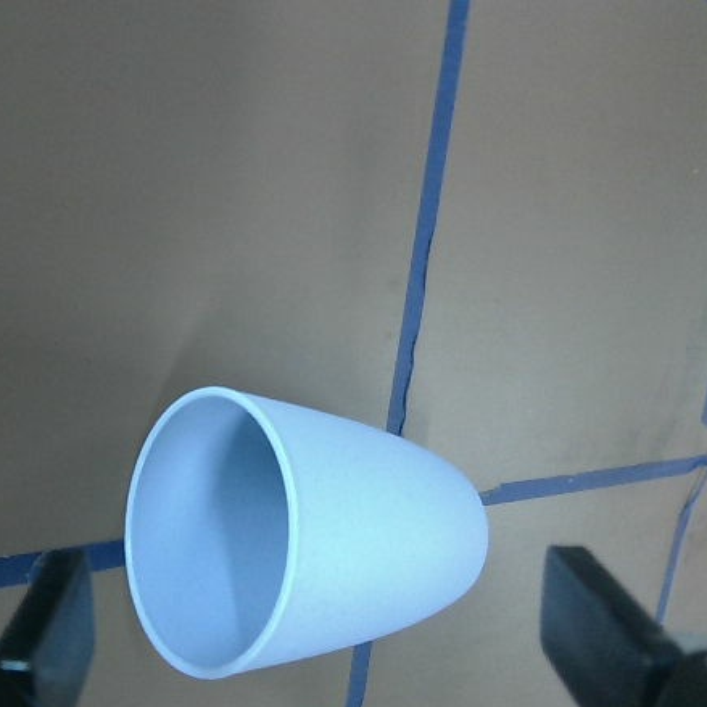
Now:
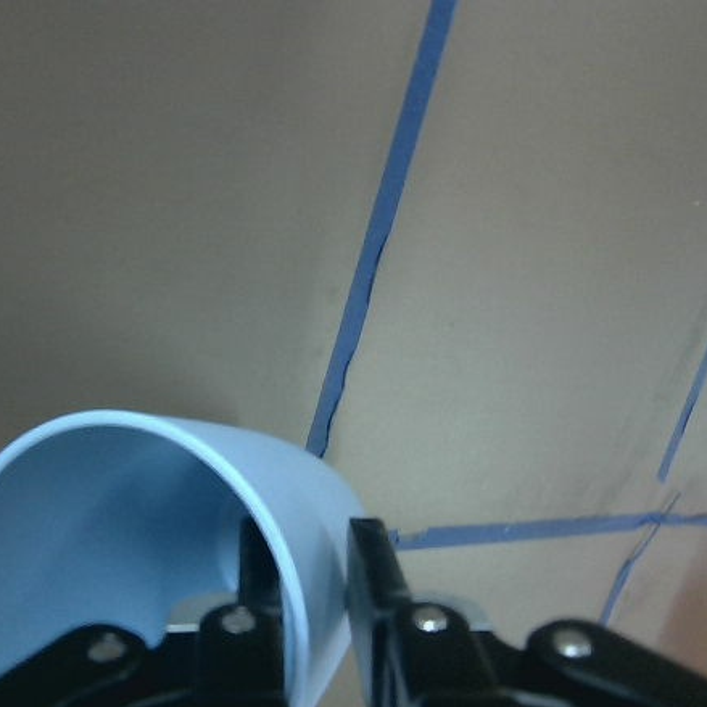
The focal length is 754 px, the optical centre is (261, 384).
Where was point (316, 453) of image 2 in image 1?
[395, 426]
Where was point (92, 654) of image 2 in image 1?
on the gripper
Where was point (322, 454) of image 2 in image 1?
[402, 426]
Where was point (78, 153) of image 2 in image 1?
[144, 160]
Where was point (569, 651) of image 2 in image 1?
on the gripper
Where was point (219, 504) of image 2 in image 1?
hidden
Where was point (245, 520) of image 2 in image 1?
moved
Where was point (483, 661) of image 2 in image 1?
on the gripper
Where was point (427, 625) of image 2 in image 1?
on the gripper
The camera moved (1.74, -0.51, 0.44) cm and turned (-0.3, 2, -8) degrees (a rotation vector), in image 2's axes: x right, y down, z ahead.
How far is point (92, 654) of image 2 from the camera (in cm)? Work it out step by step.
Same point in image 1: it moves with the camera, so can't triangulate
Depth by eye: about 10.5 cm
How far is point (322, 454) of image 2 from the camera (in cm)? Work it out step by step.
Same point in image 1: (402, 426)
Lens distortion: small
With the camera's turn undone = (402, 426) rotated by (0.3, -2, 8) degrees = (368, 439)
Shift in x = 368 - 322 = 46 px
Pixels from centre = 368 - 261 = 107 px
Depth = (focal length * move right - pixels from centre * move ahead) / shift = (754 * 1.74 - 107 * 0.44) / 46 = (1311.96 - 47.08) / 46 = 1264.88 / 46 = 27.5 cm
